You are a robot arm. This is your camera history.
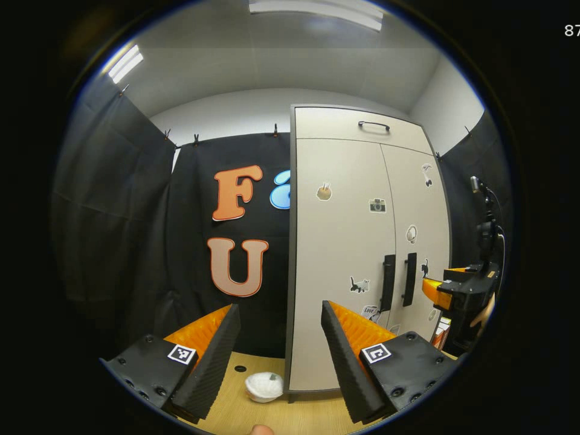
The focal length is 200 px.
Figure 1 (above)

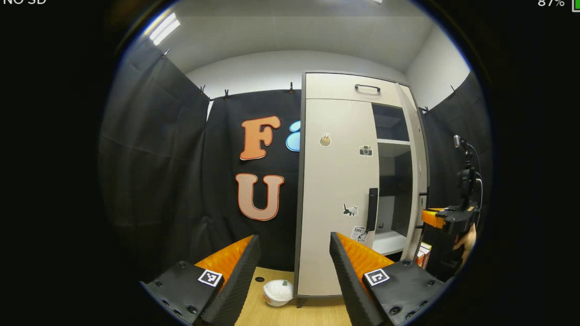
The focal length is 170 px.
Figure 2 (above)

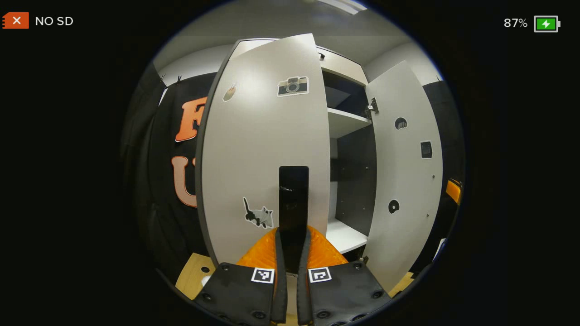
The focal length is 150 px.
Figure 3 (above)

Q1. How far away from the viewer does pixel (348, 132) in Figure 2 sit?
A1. Approximately 522 millimetres.

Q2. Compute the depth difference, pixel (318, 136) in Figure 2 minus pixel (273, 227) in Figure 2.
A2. Approximately -498 millimetres.

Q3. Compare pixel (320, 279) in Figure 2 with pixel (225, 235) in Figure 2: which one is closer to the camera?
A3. Pixel (320, 279) in Figure 2.

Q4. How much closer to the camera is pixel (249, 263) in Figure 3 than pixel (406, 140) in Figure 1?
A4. 429 millimetres.

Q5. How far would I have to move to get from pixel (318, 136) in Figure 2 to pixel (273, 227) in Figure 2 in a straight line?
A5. Approximately 804 millimetres.

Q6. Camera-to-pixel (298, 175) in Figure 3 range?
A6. Approximately 117 millimetres.

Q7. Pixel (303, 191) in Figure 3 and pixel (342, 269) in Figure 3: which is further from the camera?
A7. Pixel (303, 191) in Figure 3.

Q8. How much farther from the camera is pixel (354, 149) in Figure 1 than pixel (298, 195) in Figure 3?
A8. 374 millimetres.

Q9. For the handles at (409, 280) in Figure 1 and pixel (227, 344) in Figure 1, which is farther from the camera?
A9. The handles at (409, 280) in Figure 1.

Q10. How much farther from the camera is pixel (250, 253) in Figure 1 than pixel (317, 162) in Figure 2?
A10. 441 millimetres.

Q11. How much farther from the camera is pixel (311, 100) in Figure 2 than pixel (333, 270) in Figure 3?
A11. 499 millimetres.

